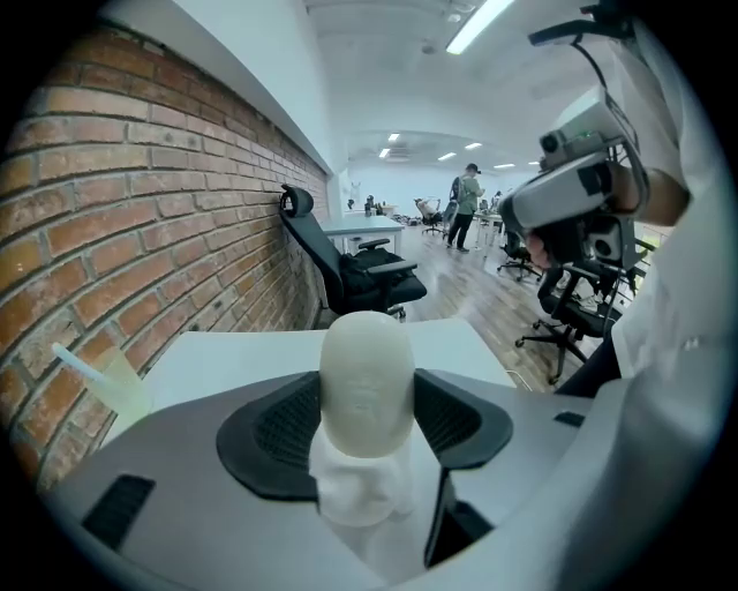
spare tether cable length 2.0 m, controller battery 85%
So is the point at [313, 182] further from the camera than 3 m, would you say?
no
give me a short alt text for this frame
Fisheye view of a gripper holding a pale rounded object over a white table in an open office.
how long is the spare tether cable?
The spare tether cable is 2.0 m long.
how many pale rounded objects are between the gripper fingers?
one
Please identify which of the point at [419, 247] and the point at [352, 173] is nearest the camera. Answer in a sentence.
The point at [419, 247] is closest.
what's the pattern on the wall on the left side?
exposed brick
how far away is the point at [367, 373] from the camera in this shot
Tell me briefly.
Somewhere near 0.09 m.
